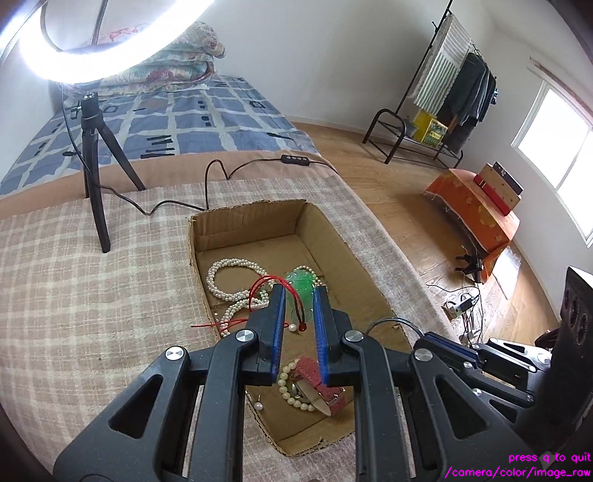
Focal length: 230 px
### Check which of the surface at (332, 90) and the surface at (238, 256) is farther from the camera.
The surface at (332, 90).

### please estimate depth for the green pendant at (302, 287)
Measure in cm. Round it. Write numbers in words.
Twelve centimetres.

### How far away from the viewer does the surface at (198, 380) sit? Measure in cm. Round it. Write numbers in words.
Six centimetres.

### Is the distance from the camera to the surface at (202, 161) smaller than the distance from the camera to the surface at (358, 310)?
No.

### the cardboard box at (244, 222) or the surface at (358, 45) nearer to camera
The cardboard box at (244, 222).

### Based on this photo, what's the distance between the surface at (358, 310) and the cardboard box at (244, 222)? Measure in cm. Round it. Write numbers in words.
Eighteen centimetres.

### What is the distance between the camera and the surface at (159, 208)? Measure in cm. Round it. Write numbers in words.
Thirty centimetres.

